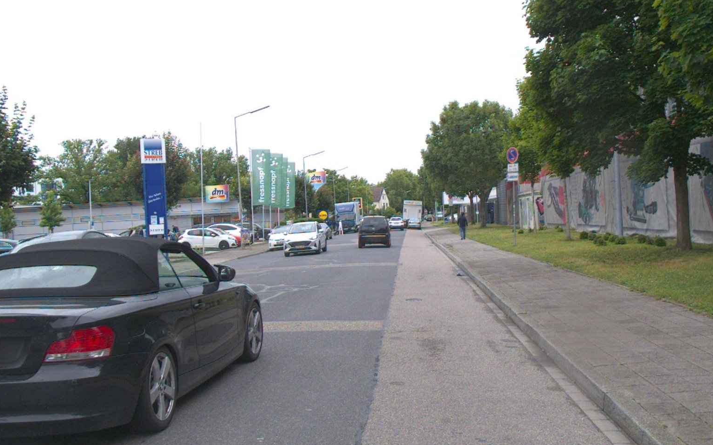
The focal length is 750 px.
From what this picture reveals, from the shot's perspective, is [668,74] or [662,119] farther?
[662,119]

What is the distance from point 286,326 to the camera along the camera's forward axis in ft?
34.9

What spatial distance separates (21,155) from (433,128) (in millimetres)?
42356

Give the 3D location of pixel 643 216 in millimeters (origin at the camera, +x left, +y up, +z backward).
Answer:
(-10963, 218, -28455)

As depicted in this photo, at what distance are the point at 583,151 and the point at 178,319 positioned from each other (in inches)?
701

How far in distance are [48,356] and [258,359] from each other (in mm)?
3788

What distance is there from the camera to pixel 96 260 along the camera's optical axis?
5.24 m

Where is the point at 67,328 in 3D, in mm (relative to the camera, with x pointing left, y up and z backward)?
(1736, -608, -4548)

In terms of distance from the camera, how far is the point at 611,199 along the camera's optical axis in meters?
32.9

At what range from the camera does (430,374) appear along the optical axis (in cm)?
730

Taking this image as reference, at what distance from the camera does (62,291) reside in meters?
4.55

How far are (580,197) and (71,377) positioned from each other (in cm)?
3738

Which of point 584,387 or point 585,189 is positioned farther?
point 585,189

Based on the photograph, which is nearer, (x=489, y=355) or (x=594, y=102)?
(x=489, y=355)

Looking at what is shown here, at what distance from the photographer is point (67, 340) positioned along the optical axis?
15.0ft

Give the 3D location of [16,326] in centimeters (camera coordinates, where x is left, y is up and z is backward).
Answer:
(200, -58, -445)

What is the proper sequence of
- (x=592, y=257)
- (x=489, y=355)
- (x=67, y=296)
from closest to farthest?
(x=67, y=296)
(x=489, y=355)
(x=592, y=257)

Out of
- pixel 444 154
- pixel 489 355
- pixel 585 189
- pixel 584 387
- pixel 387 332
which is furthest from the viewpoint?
pixel 444 154

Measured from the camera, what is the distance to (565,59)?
17.6m

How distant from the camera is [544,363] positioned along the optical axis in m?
8.05

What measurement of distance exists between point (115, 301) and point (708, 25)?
8393 millimetres

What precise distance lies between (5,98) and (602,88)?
20.4 m

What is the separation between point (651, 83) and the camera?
16332 millimetres
